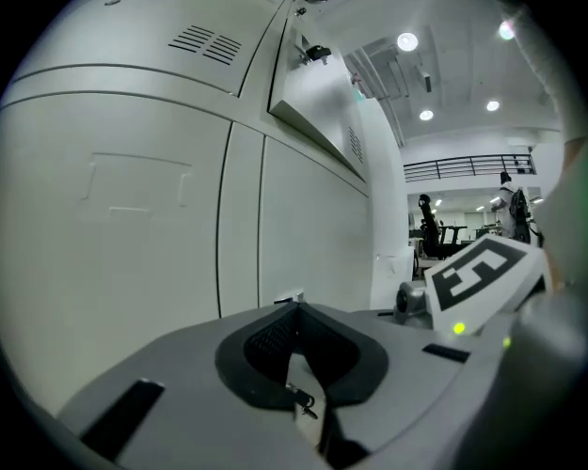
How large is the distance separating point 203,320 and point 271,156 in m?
0.140

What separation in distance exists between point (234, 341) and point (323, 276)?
0.134 m

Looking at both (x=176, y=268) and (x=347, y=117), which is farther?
(x=347, y=117)

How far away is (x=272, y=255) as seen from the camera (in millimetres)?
121

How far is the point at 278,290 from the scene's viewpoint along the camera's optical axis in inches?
4.92

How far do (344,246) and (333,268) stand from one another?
0.043 meters

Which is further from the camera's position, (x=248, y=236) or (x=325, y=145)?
(x=325, y=145)

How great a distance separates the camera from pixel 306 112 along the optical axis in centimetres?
13.2

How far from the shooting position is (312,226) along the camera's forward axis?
0.525 feet

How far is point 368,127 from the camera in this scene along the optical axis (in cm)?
30.6

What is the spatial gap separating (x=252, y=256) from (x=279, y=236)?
0.032m

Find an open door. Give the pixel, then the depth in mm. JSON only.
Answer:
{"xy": [316, 104], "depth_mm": 151}

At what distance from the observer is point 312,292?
0.524 feet

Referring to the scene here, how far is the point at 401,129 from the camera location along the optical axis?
3909 millimetres

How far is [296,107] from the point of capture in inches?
4.74

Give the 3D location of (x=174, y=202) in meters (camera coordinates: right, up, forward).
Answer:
(-0.070, 0.019, 0.068)

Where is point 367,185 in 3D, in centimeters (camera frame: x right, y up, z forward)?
(16.5, 11.1, 29.0)

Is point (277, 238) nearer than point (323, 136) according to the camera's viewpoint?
Yes
